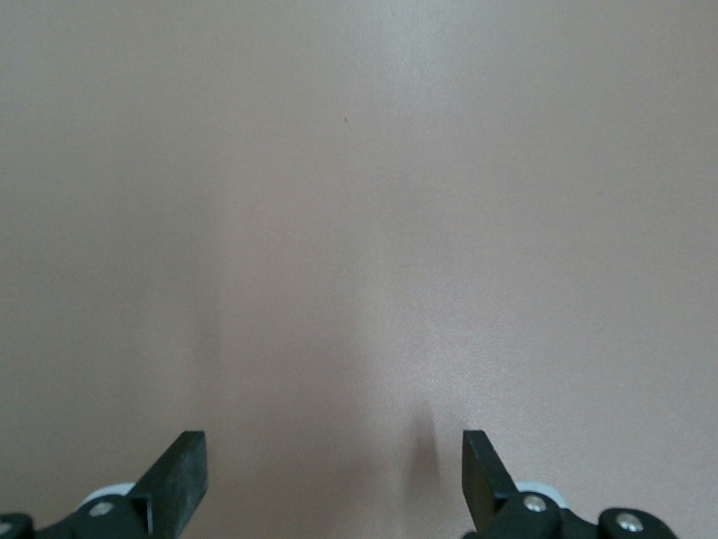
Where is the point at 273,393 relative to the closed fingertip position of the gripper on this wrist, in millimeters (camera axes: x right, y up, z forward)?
(-29, 10, 26)

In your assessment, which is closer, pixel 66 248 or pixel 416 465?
pixel 416 465

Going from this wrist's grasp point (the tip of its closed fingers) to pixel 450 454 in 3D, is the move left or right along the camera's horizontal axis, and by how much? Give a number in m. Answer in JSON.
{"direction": "right", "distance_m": 0.048}

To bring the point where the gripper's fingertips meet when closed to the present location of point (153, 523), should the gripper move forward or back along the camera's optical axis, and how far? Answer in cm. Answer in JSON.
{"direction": "back", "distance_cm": 5.1}

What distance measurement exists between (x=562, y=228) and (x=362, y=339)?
0.111 m

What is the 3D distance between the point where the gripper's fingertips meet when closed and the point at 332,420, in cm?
2.3

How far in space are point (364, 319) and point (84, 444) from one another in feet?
0.431

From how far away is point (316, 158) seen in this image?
0.725 ft

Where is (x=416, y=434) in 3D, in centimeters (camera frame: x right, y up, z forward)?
(2.3, -6.8, 18.6)

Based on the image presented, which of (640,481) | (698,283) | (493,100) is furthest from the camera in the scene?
(493,100)

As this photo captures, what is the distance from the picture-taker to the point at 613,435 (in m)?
0.185

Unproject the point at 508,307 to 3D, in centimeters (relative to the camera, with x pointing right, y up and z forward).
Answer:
(6.7, -1.5, 20.0)

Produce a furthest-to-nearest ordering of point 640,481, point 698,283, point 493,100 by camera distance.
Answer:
point 493,100 → point 698,283 → point 640,481

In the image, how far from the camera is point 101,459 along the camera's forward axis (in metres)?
0.183

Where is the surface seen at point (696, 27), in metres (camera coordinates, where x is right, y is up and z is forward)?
(0.184, 0.136, 0.239)

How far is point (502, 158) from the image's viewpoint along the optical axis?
0.221 meters

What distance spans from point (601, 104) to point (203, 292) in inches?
8.85

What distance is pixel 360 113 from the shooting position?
0.748ft

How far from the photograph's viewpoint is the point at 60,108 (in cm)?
22.9

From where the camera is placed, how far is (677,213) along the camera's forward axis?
0.211 metres

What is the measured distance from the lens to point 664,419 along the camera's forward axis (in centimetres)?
18.6

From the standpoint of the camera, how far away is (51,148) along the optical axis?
22.3cm

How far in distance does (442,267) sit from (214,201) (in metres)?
0.116

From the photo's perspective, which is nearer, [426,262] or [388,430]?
[388,430]

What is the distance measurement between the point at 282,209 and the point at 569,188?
143 mm

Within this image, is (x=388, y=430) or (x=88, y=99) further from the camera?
(x=88, y=99)

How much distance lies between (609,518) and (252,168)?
19.8 centimetres
